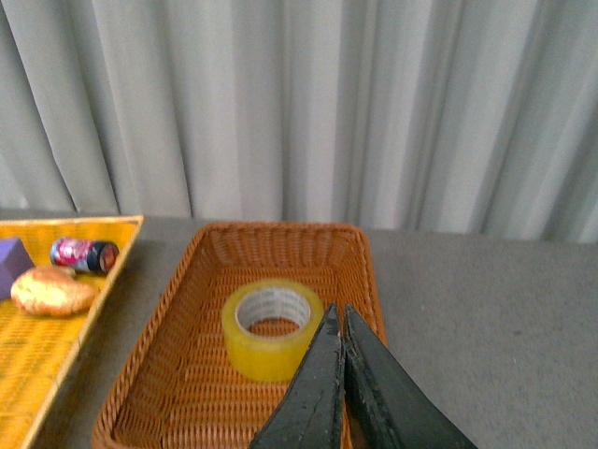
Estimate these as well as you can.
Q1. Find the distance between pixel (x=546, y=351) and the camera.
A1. 44.0 cm

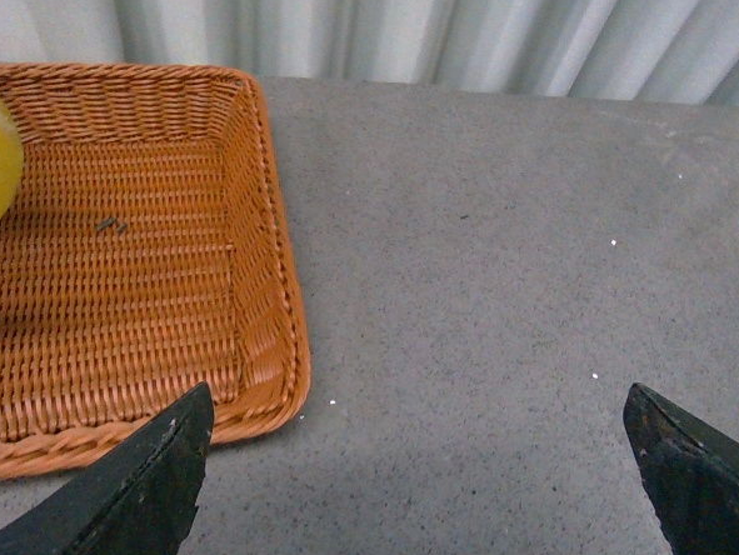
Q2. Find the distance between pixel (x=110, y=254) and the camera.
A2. 37.3 cm

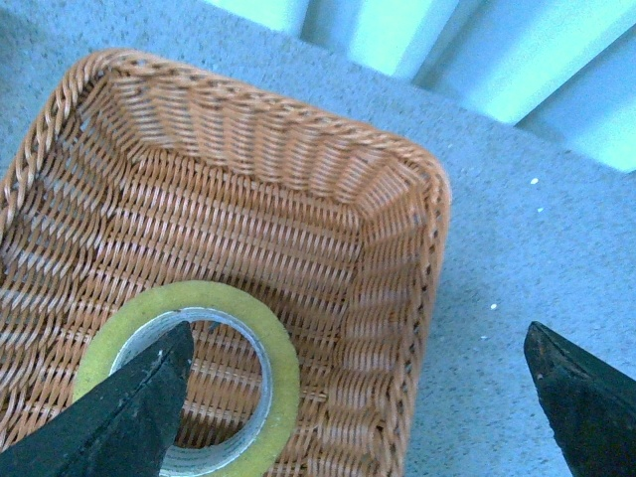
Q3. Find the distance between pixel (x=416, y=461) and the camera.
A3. 26.7 cm

